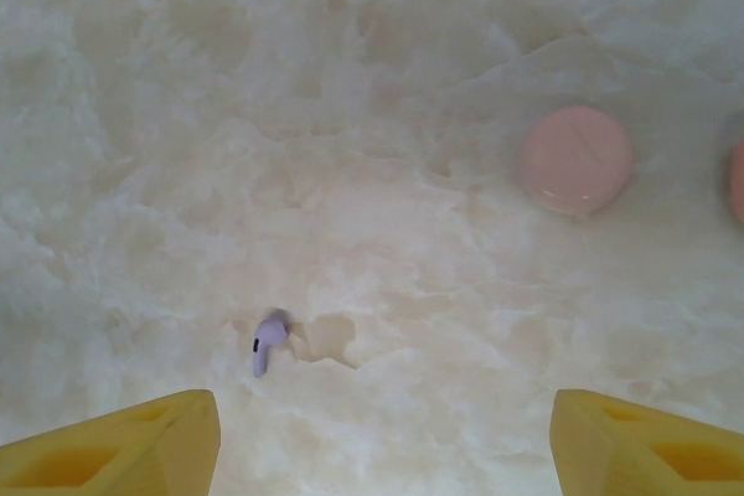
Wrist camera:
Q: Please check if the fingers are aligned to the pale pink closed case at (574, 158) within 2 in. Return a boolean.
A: False
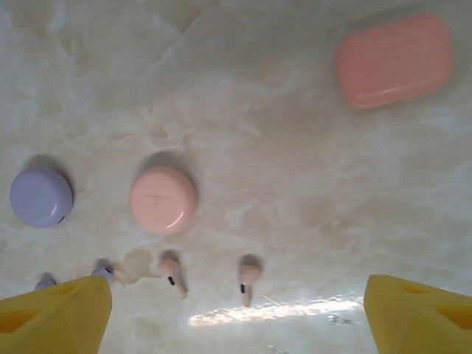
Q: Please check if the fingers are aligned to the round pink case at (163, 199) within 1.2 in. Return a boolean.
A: False
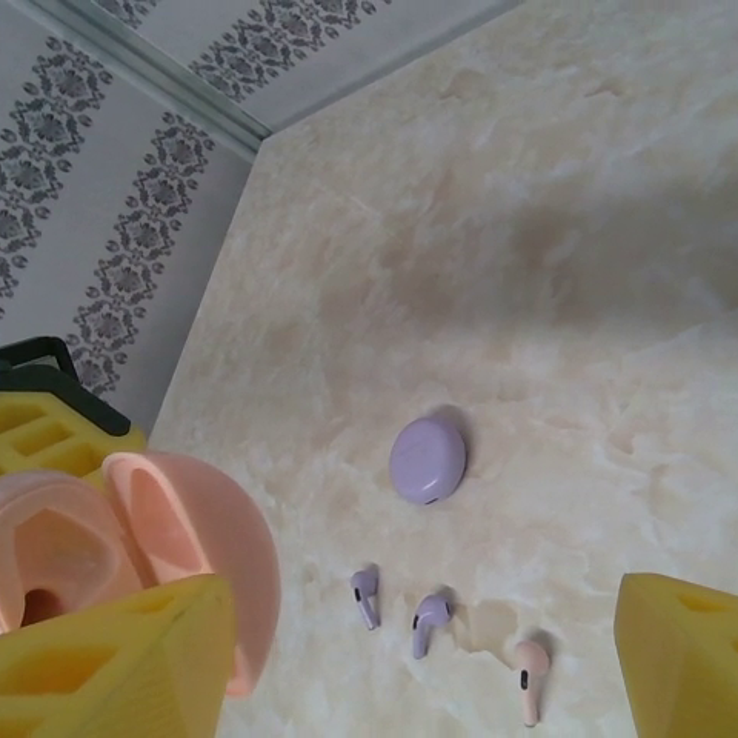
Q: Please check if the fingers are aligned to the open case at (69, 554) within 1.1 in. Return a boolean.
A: False
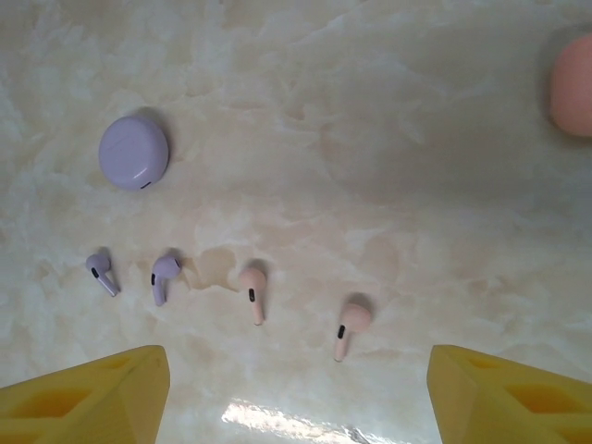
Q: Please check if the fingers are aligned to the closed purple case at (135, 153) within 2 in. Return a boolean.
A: False
